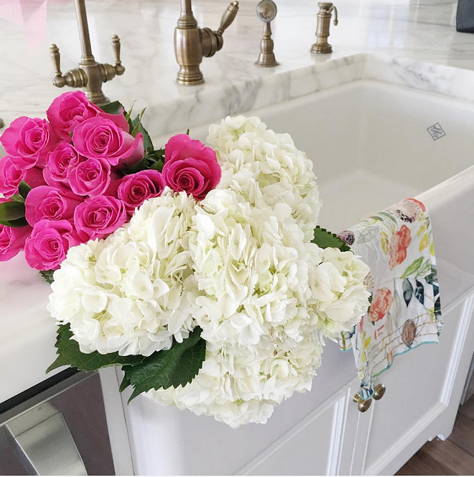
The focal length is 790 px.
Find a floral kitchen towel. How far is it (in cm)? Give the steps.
Pixel: (395, 288)
Endpoints: (369, 397), (405, 200)
Apparent span = √((405 − 369)² + (397 − 200)²) = 200 px
Real span ≈ 32.4 cm
Depth = focal length × real span ÷ apparent span = 790 × 32.4 ÷ 200 = 128.0 cm
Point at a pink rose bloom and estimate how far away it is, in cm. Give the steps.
Pixel: (77, 114)
Endpoints: (46, 111), (124, 116)
Apparent span = √((124 − 46)² + (116 − 111)²) = 78 px
Real span ≈ 9.5 cm
Depth = focal length × real span ÷ apparent span = 790 × 9.5 ÷ 78 = 96.2 cm
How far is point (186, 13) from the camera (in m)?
1.554
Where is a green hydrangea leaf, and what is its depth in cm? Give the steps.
Pixel: (85, 358)
Endpoints: (54, 345), (141, 362)
Apparent span = √((141 − 54)² + (362 − 345)²) = 89 px
Real span ≈ 9.9 cm
Depth = focal length × real span ÷ apparent span = 790 × 9.9 ÷ 89 = 87.9 cm
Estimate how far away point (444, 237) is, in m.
1.383
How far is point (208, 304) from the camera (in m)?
0.846
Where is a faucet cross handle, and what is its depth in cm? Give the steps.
Pixel: (117, 56)
Endpoints: (114, 34), (119, 75)
Apparent span = √((119 − 114)² + (75 − 34)²) = 41 px
Real span ≈ 7.6 cm
Depth = focal length × real span ÷ apparent span = 790 × 7.6 ÷ 41 = 146.4 cm
